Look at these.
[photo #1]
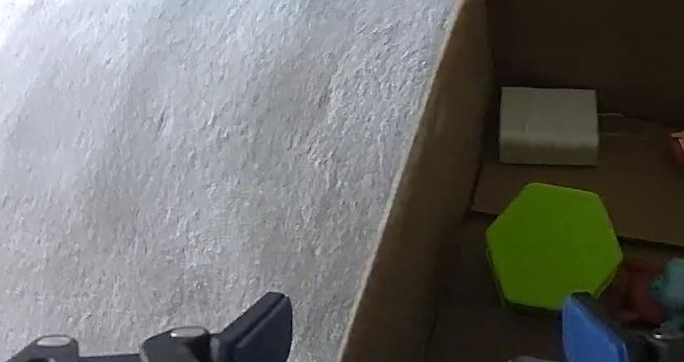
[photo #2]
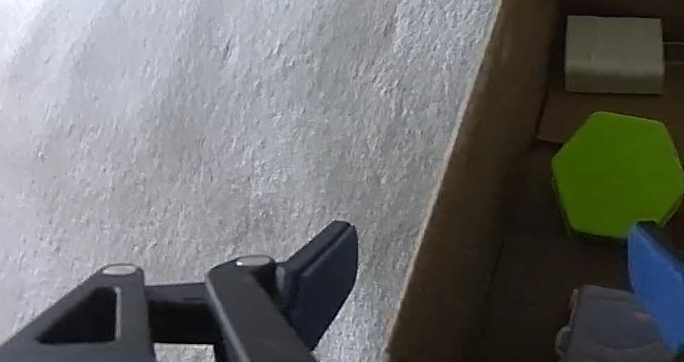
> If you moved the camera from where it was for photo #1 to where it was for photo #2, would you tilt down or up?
down
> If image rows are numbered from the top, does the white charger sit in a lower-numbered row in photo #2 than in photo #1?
yes
